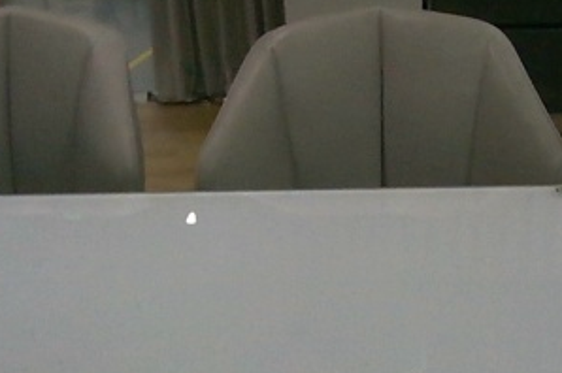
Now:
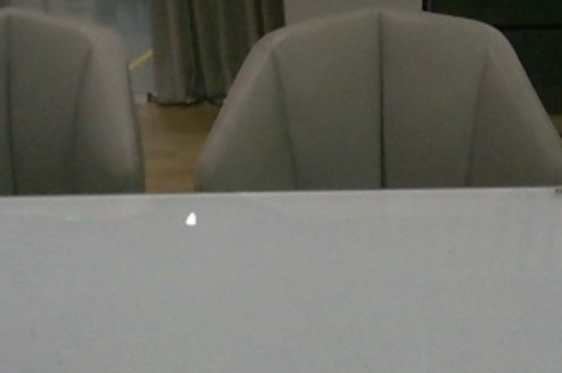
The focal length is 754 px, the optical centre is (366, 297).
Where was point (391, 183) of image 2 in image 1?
[391, 182]
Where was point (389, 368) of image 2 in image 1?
[389, 367]
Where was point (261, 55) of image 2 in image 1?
[260, 54]
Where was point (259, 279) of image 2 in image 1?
[259, 278]
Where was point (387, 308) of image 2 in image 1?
[387, 307]
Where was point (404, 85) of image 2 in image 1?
[404, 84]
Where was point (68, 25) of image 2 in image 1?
[68, 23]
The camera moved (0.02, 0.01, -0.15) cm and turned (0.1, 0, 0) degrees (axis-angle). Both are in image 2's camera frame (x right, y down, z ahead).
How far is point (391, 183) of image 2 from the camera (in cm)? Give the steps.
Match in image 1: (391, 182)
Lens distortion: small
With the camera's turn undone = (391, 182) rotated by (-0.1, 0, 0) degrees = (391, 183)
Parallax in x = 391 − 391 = 0 px, too small to triangulate
Estimated depth ≈ 100.4 cm
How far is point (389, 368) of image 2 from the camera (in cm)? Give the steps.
Match in image 1: (389, 367)
Lens distortion: small
With the camera's turn undone = (389, 367) rotated by (-0.1, 0, 0) degrees = (389, 368)
Parallax in x = 389 − 389 = 0 px, too small to triangulate
Estimated depth ≈ 57.9 cm
